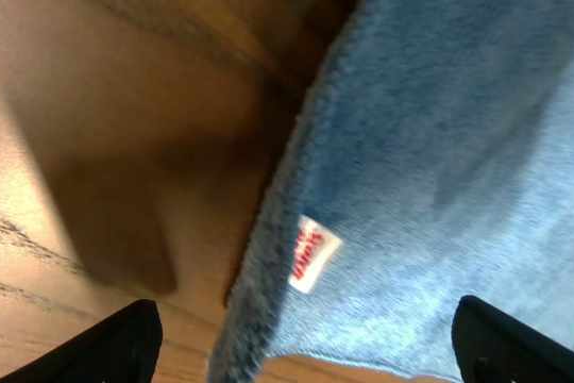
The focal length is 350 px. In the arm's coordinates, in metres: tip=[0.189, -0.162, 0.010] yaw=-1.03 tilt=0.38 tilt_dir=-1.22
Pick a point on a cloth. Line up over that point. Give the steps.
Cloth: pixel (457, 163)
Where the gripper would land: (274, 267)
Gap right in the image ≈ 0.064 m
Gap up in the image ≈ 0.028 m
Image right, in the arm's axes = (cos(yaw), sin(yaw)) = (cos(-1.03), sin(-1.03)) = (0.515, -0.857)
Image up, in the arm's axes = (-sin(yaw), cos(yaw)) = (0.857, 0.515)
Move = gap right × image right + gap up × image up = 0.064 × (0.515, -0.857) + 0.028 × (0.857, 0.515) = (0.057, -0.040) m
Target = tip + move = (0.189, -0.162) + (0.057, -0.040) = (0.246, -0.202) m
Distance to move = √(0.057² + (-0.040)²) = 0.070 m
Lined up to begin with (within 0.02 m)? 0.070 ≥ 0.02, so no
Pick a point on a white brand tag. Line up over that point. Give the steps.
White brand tag: pixel (317, 243)
Where the gripper would land: (274, 267)
Gap right in the image ≈ 0.013 m
Gap up in the image ≈ 0.008 m
Image right, in the arm's axes = (cos(yaw), sin(yaw)) = (cos(-1.03), sin(-1.03)) = (0.515, -0.857)
Image up, in the arm's axes = (-sin(yaw), cos(yaw)) = (0.857, 0.515)
Move = gap right × image right + gap up × image up = 0.013 × (0.515, -0.857) + 0.008 × (0.857, 0.515) = (0.014, -0.007) m
Target = tip + move = (0.189, -0.162) + (0.014, -0.007) = (0.203, -0.169) m
Distance to move = √(0.014² + (-0.007)²) = 0.016 m
Lined up to begin with (within 0.02 m)? 0.016 < 0.02, so yes
